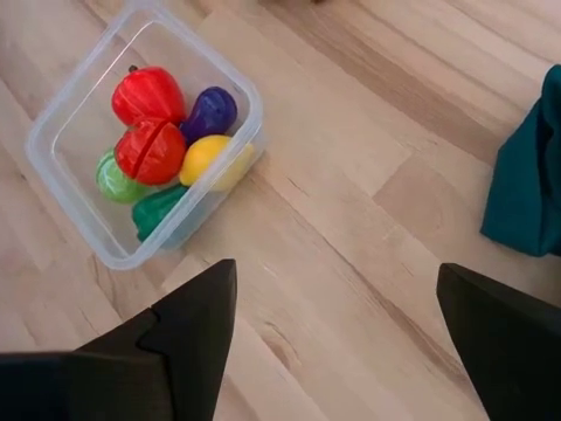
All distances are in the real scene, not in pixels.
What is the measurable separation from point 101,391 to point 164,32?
16.28 inches

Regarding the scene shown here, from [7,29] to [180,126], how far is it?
1.098ft

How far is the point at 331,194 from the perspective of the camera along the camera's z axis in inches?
11.85

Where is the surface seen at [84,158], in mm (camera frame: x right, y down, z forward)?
(-185, -49, 368)

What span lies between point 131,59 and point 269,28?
0.125 m

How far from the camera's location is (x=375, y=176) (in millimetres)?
291

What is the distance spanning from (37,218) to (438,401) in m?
0.417

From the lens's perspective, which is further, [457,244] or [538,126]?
[457,244]

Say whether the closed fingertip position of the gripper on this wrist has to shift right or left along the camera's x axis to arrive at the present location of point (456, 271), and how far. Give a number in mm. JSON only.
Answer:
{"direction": "right", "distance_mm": 30}

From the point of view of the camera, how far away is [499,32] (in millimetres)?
276

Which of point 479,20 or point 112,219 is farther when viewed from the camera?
point 112,219

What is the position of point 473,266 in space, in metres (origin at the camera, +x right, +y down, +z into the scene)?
(0.135, 0.039, 0.256)

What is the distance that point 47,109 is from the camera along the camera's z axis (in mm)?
331

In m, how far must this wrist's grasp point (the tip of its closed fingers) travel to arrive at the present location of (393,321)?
0.183

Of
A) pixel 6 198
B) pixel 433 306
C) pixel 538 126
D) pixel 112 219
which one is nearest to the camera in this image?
pixel 538 126

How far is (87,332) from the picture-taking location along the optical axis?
14.32 inches

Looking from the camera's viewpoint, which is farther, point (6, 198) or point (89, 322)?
point (6, 198)

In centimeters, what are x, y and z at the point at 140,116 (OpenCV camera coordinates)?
(-11.5, -7.8, 31.9)

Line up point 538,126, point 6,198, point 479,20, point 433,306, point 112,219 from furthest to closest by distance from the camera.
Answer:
point 6,198, point 112,219, point 479,20, point 433,306, point 538,126

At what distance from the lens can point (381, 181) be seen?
0.947 feet

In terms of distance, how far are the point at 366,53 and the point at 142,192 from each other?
22.0cm

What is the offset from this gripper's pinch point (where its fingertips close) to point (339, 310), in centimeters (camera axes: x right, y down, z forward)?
(2.9, 5.6, 17.6)

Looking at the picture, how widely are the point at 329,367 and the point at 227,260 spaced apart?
7.94 inches

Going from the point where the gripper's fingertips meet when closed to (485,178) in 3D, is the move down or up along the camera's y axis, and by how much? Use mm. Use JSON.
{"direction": "up", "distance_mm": 43}

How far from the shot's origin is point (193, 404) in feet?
0.244

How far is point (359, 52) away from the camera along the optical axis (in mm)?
313

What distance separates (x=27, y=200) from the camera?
0.422m
